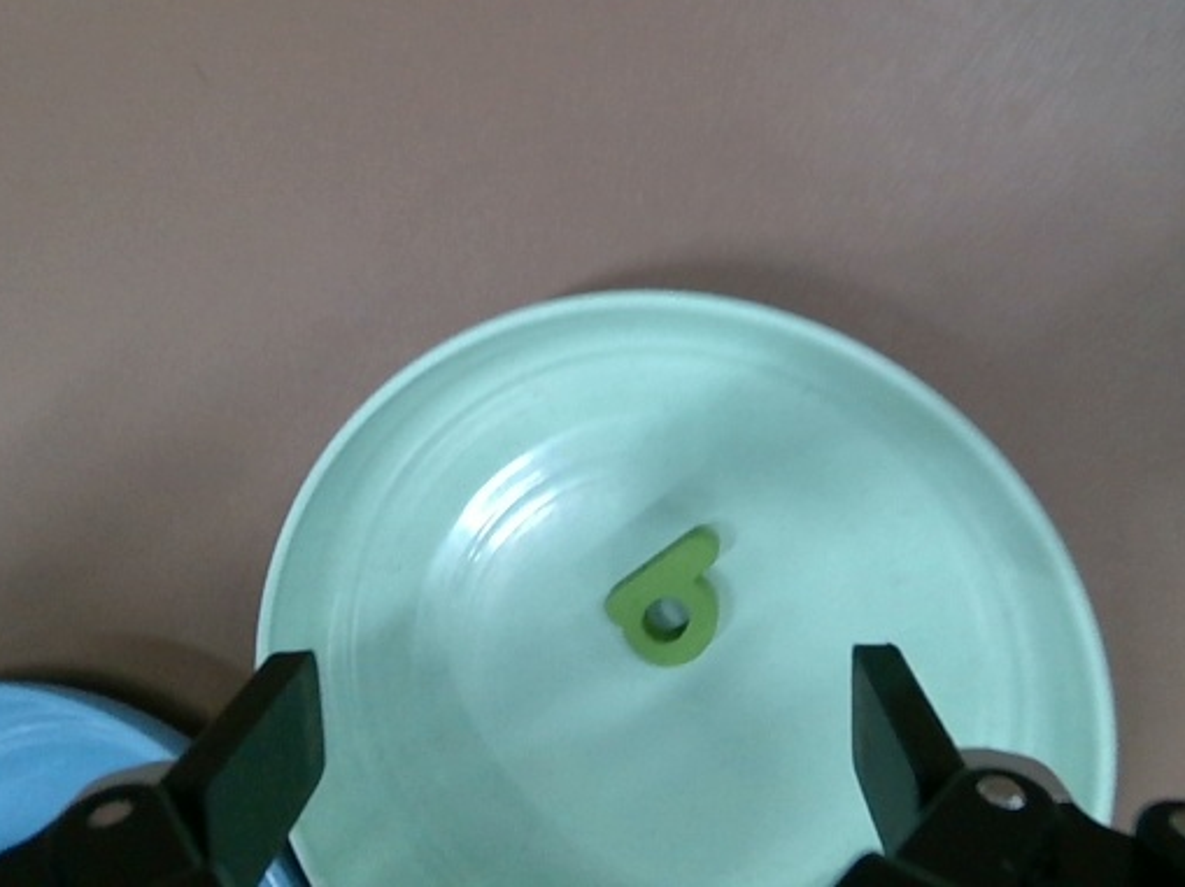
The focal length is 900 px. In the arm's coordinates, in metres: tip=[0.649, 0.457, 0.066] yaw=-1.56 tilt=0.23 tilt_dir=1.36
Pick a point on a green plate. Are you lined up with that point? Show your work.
Green plate: at (585, 566)
Spot straight below the gripper: (653, 564)
Offset right in the image: about -0.019 m
Offset up in the image: about -0.004 m
Image right, in the arm's axes = (cos(yaw), sin(yaw)) = (cos(-1.56), sin(-1.56)) = (0.011, -1.000)
Image up, in the arm's axes = (-sin(yaw), cos(yaw)) = (1.000, 0.011)
Move = offset right * image right + offset up * image up = -0.019 * (0.011, -1.000) + (-0.004) * (1.000, 0.011) = (-0.004, 0.019) m
Goal = tip + move = (0.649, 0.457) + (-0.004, 0.019) = (0.645, 0.476) m
Length of the move = sqrt((-0.004)^2 + 0.019^2) = 0.019 m
Lined up (within 0.02 m)? 0.019 < 0.02, so yes
